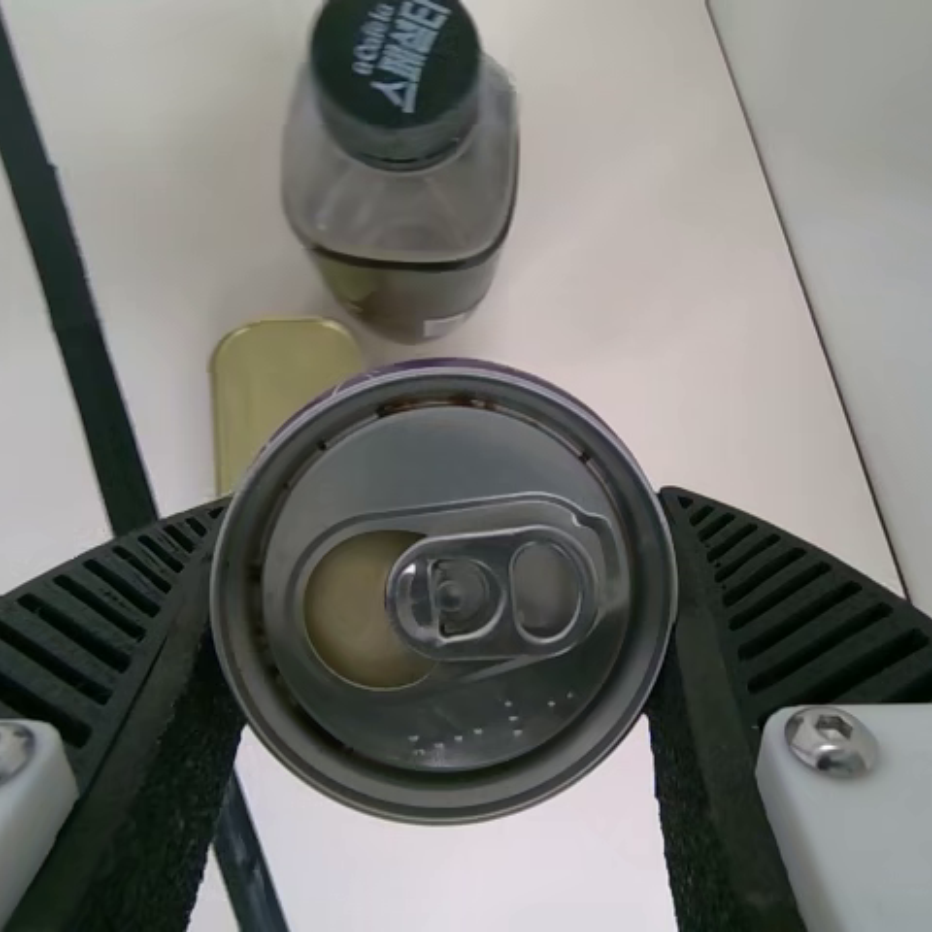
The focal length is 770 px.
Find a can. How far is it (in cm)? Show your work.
Location: (453, 472)
Endpoints: (210, 591), (674, 591)
Span in the image = 674 - 210 = 464 px
Physical span ≈ 5.5 cm
Depth = focal length · physical span / span in the image = 770 · 5.5 / 464 = 9.1 cm
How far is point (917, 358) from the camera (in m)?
0.301
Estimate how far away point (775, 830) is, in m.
0.062
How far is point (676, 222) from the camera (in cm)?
34.8
